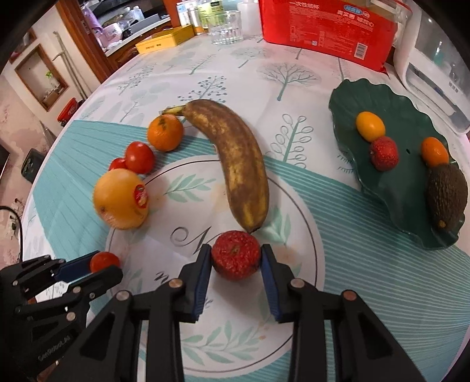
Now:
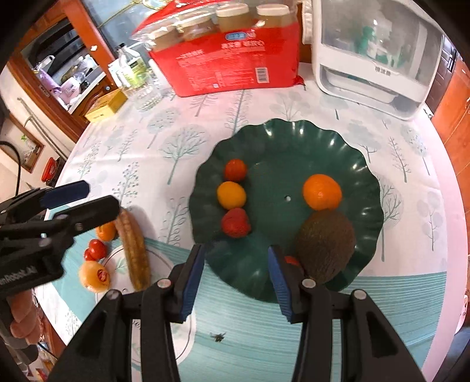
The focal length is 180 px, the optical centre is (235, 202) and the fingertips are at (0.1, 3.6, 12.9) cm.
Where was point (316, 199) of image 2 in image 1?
[436, 157]
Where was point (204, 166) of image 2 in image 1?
[337, 92]
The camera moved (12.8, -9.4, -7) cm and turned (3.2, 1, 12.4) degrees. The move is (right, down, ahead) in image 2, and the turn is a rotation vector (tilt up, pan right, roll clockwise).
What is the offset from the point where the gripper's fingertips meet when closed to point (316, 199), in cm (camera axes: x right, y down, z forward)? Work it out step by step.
Same point in image 1: (436, 157)
Lens distortion: too large to triangulate
Depth ≈ 17.5 cm
Right of the camera ≈ 8.5 cm
Down from the camera ≈ -0.2 cm
From the fingertips = (right, down, depth) - fingertips = (8.5, -0.2, 17.5) - (0.1, 3.6, 12.9) = (8.4, -3.8, 4.6) cm
Between the fingers? no
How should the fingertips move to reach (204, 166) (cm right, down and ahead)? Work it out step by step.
Same point in image 1: (337, 92)
Lens distortion: too large to triangulate
Depth ≈ 23.5 cm
Right of the camera ≈ -4.2 cm
Down from the camera ≈ -4.8 cm
From the fingertips = (right, down, depth) - fingertips = (-4.2, -4.8, 23.5) - (0.1, 3.6, 12.9) = (-4.3, -8.4, 10.6) cm
Between the fingers? no
